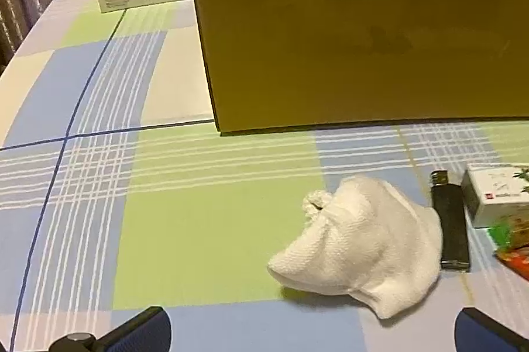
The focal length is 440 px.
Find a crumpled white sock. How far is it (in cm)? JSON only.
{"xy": [360, 252], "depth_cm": 22.4}
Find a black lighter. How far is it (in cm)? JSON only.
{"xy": [449, 222], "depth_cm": 28.3}
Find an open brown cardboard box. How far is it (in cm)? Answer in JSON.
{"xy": [401, 49], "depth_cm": 29.9}
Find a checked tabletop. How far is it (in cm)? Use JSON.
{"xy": [120, 243], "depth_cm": 27.7}
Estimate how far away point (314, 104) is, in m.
0.33
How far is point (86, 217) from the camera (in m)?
0.29
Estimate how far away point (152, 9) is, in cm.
49.4
